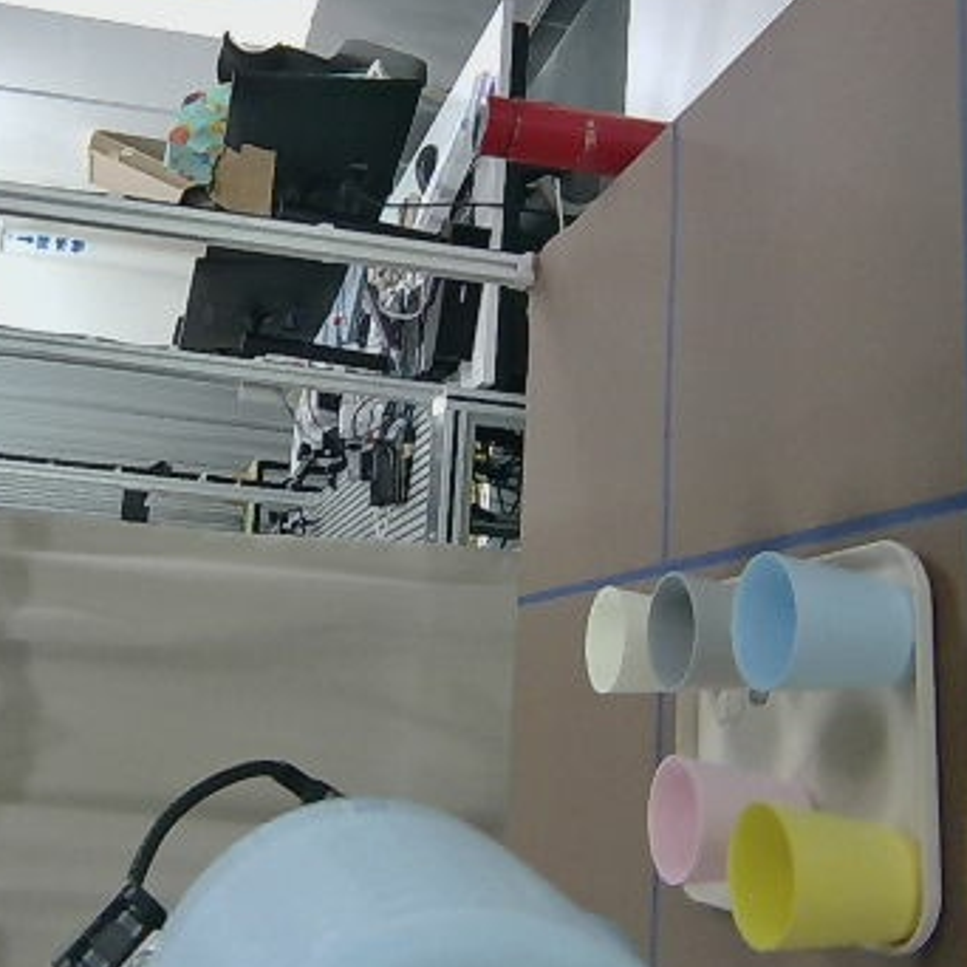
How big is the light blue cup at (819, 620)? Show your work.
True size ≈ 9.4 cm
Edge pixels: (733, 620), (911, 620)
Size in the image = 911 - 733 = 178 px
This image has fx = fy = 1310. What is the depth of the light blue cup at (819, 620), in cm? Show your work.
Distance = focal length * true size / size in the image = 1310 * 9.4 / 178 = 69.2 cm
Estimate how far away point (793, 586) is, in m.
0.70
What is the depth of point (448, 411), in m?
2.14
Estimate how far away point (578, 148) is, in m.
1.37
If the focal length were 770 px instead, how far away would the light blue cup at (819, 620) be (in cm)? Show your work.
Distance = focal length * true size / size in the image = 770 * 9.4 / 178 = 40.7 cm
